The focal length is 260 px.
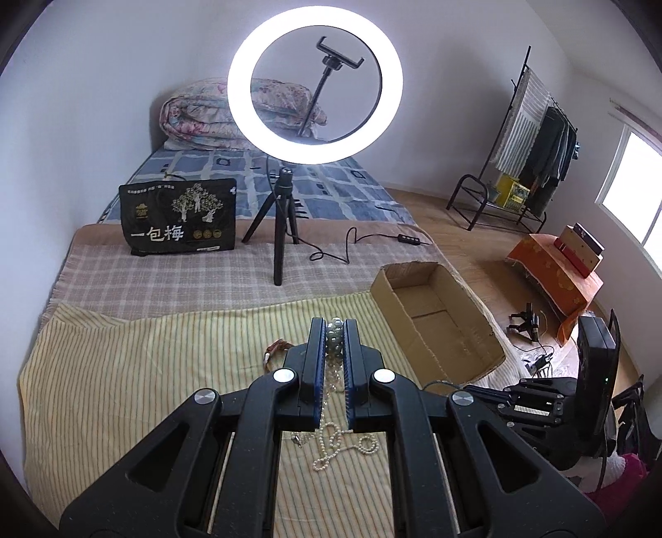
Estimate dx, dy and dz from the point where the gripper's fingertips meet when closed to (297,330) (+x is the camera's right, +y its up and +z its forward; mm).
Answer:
(-54, -73, 256)

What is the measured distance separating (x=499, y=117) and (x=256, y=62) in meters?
2.447

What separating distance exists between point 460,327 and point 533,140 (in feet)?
7.131

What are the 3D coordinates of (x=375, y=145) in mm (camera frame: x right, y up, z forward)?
(316, 844, 1693)

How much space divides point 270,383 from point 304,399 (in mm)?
12

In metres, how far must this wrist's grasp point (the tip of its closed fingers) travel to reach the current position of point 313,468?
0.237

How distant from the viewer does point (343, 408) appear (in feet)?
1.000

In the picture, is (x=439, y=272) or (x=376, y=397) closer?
(x=376, y=397)

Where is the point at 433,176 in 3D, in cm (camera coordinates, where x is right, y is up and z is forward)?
(88.3, 74.5, 200.7)

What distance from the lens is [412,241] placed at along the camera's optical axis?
0.689 meters

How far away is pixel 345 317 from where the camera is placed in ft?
1.421

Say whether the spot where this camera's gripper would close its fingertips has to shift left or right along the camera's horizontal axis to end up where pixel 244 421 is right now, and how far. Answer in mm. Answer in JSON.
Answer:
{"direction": "left", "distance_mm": 24}

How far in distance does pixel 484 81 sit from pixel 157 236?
240.2 cm

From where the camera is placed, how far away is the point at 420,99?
1502 mm

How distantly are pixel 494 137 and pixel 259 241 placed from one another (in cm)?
242.4

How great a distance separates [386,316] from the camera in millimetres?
442

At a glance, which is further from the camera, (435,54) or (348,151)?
(435,54)

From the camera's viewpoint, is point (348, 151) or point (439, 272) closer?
point (348, 151)

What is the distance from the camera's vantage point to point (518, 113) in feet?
4.252

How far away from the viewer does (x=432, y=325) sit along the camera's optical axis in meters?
0.458

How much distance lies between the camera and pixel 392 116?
34.9 cm

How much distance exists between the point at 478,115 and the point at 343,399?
7.683ft

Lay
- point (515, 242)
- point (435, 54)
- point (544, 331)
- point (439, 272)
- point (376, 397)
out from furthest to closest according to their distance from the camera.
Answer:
point (515, 242) > point (435, 54) > point (544, 331) > point (439, 272) > point (376, 397)

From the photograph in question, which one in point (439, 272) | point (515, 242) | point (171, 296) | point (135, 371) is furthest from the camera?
point (515, 242)

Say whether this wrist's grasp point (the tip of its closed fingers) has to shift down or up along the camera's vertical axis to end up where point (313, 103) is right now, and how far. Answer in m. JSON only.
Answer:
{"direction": "up", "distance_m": 0.267}

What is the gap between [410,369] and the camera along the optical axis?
1.232 feet

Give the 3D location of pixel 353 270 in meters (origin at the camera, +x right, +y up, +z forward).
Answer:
(0.046, -0.017, 0.541)
